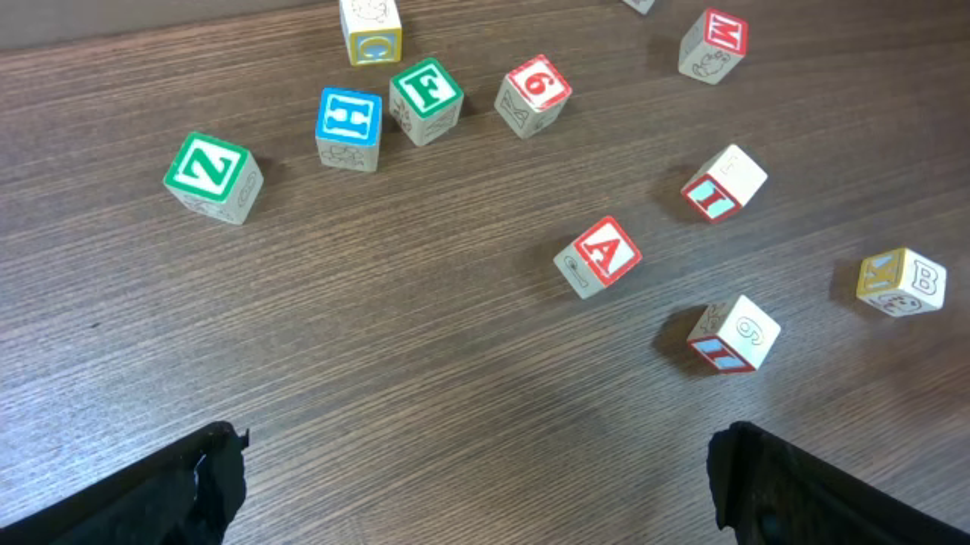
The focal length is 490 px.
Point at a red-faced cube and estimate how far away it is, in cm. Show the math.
Location: (600, 255)
Edges: (568, 281), (627, 236)
Size in the image = √((627 - 568)² + (281 - 236)²) = 74 px
Actual size ≈ 4.0 cm
Depth = focal length × actual size / size in the image = 490 × 4.0 / 74 = 26.5 cm
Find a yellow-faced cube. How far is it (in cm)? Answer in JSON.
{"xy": [901, 286], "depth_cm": 28.8}
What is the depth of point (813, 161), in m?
0.340
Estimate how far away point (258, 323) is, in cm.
24.1
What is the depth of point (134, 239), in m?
0.240
